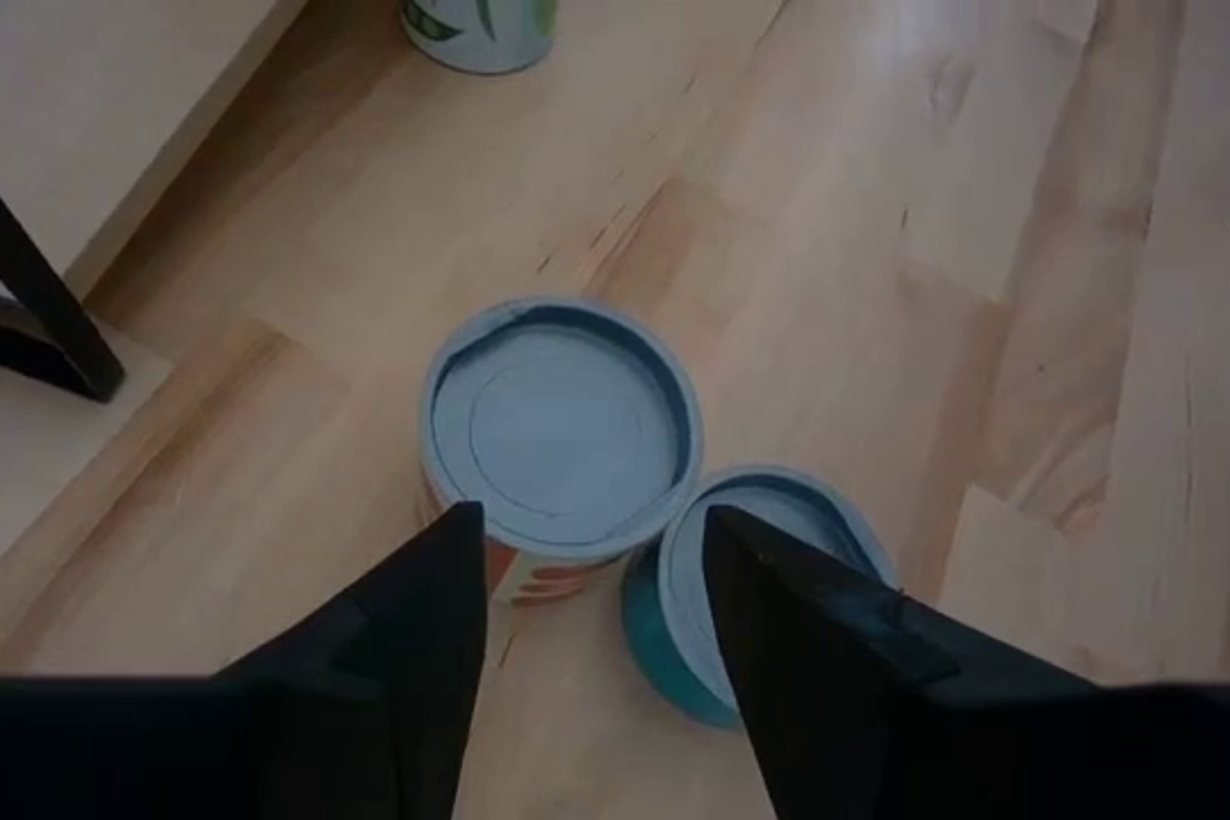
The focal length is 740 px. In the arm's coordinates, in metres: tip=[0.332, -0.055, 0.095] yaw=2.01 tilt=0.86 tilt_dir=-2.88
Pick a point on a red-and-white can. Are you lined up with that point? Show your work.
Red-and-white can: pixel (559, 445)
Where the gripper would land if it went straight down: (501, 665)
Error right in the image ≈ 0.003 m
Error up in the image ≈ 0.040 m
Image right, in the arm's axes = (cos(yaw), sin(yaw)) = (cos(2.01), sin(2.01)) = (-0.425, 0.905)
Image up, in the arm's axes = (-sin(yaw), cos(yaw)) = (-0.905, -0.425)
Move = error right × image right + error up × image up = 0.003 × (-0.425, 0.905) + 0.040 × (-0.905, -0.425) = (-0.037, -0.014) m
New position = tip + move = (0.332, -0.055) + (-0.037, -0.014) = (0.295, -0.069) m
Length of the move = √((-0.037)² + (-0.014)²) = 0.040 m
Lined up (within 0.02 m)? 0.040 ≥ 0.02, so no
